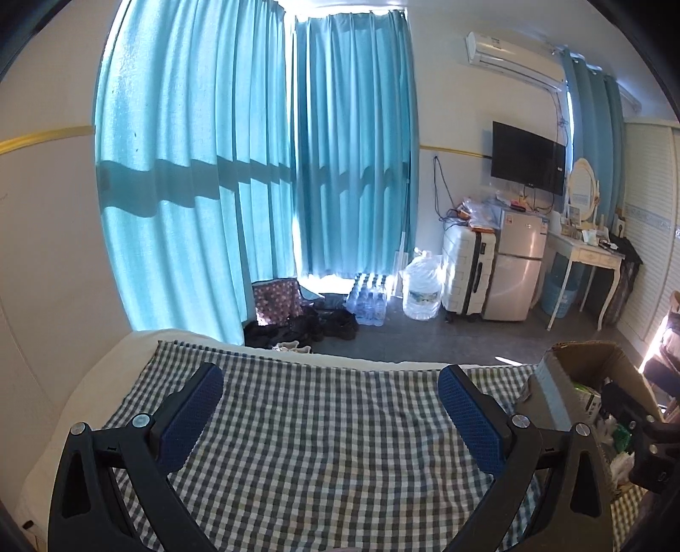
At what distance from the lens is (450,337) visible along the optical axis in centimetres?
152.6

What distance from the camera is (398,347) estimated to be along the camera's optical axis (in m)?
1.469

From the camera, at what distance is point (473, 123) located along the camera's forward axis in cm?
139.8

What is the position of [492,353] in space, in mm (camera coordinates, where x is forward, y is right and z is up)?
(1347, 997, -375)

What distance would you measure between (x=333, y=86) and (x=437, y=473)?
7.248 feet

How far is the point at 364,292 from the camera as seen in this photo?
1653 millimetres

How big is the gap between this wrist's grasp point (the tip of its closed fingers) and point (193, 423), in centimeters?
7.3

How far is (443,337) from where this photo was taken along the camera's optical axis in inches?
60.53

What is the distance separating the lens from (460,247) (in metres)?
1.454

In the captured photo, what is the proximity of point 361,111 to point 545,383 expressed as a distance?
198.7cm

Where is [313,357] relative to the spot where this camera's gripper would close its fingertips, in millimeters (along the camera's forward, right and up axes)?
(388, -32, -98)

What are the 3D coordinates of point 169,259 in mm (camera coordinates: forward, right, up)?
(790, -555, 114)

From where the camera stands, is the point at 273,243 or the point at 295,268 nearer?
the point at 273,243

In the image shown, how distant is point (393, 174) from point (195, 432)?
2.003 m

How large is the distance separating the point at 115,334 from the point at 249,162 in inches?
45.56

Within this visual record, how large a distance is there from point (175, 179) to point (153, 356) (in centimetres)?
61.3

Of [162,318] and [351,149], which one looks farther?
[351,149]

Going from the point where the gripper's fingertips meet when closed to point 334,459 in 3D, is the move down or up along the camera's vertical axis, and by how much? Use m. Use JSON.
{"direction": "down", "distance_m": 0.212}

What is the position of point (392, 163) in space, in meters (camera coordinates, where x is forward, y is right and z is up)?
(1.741, 0.471, 0.950)

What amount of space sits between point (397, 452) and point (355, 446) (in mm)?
67

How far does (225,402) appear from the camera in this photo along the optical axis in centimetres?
41.9

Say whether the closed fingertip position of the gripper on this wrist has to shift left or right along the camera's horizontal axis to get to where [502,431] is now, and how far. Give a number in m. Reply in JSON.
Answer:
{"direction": "right", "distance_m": 0.058}

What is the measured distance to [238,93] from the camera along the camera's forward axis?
0.988 m

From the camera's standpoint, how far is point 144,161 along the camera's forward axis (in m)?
0.574

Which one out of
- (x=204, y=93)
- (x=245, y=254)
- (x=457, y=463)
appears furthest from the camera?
(x=245, y=254)

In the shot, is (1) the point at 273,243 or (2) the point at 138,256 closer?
(2) the point at 138,256

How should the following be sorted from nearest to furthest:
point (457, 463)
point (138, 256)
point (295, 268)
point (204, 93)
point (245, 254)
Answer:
point (457, 463) → point (138, 256) → point (204, 93) → point (245, 254) → point (295, 268)
